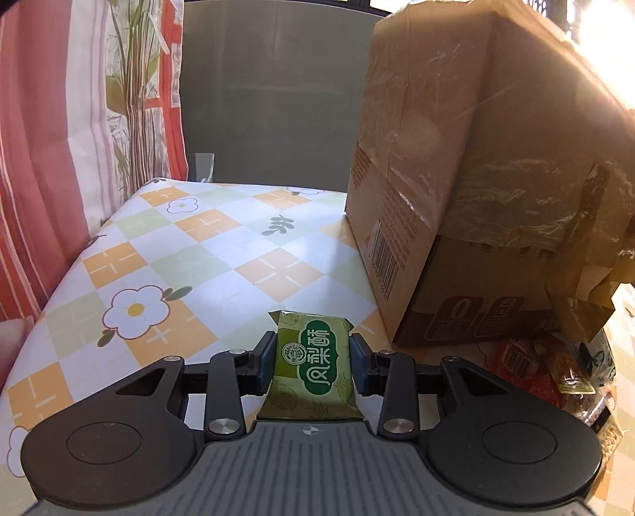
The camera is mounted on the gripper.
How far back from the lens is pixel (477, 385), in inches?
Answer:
3.2 inches
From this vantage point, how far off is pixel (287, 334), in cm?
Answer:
14.6 centimetres
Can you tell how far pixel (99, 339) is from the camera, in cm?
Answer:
17.1 centimetres
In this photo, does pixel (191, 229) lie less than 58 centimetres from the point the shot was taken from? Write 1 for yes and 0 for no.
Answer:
1
